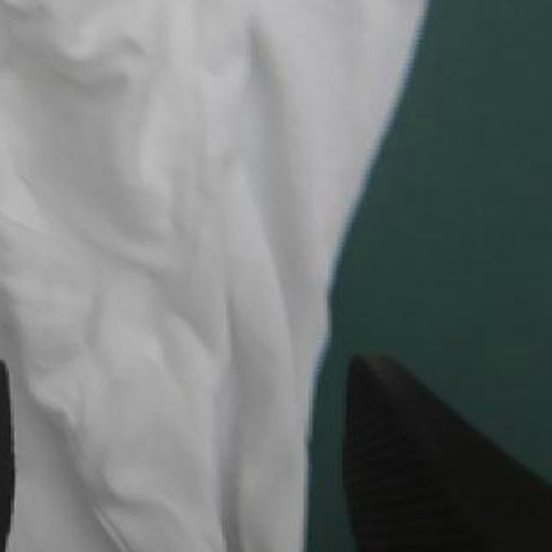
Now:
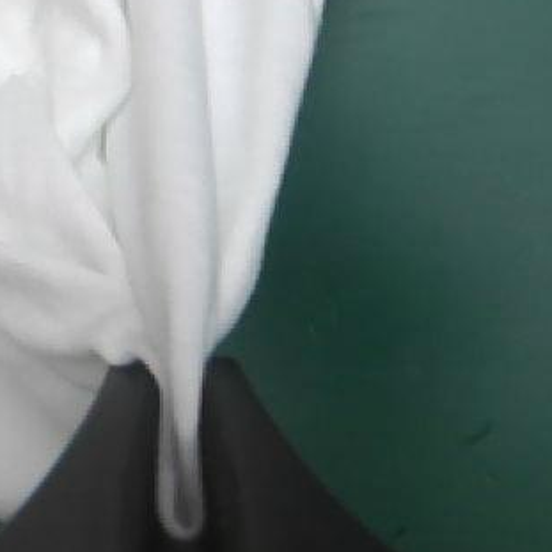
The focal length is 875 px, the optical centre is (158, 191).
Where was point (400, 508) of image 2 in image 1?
out of view
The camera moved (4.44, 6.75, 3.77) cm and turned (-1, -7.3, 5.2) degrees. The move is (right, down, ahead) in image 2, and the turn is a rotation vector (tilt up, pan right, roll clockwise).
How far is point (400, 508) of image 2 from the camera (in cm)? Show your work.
Match in image 1: out of view, so can't triangulate
Depth by eye ≈ 22.3 cm
